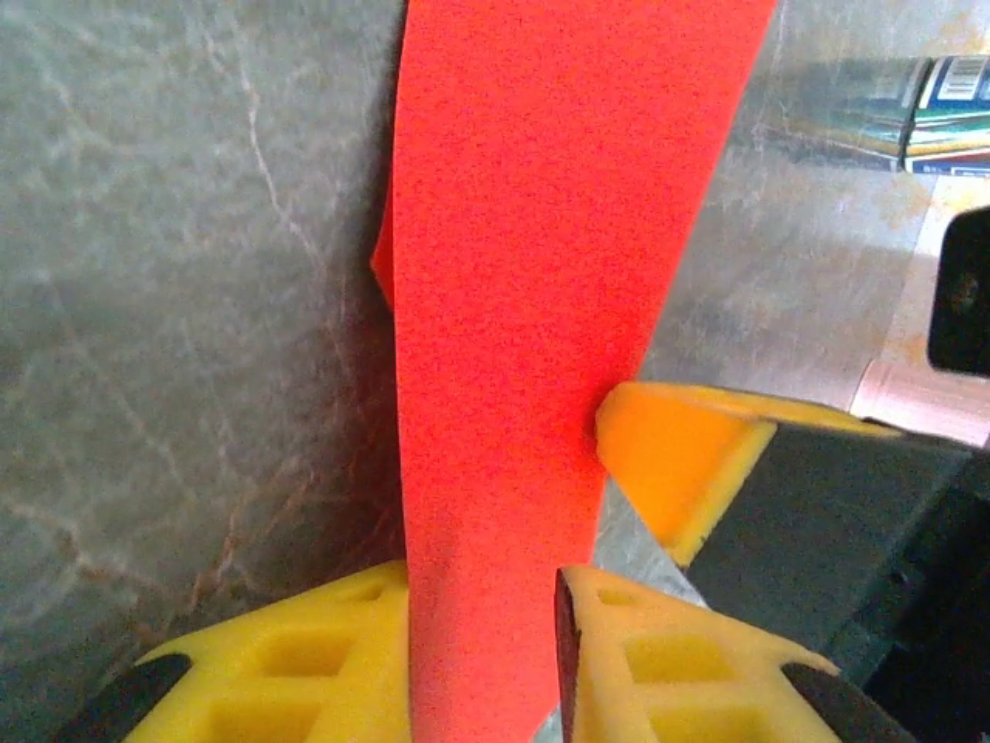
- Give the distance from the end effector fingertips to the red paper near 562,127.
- around 7.9 cm
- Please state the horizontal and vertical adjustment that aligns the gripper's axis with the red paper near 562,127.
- right: 1.1 cm; up: 6.4 cm
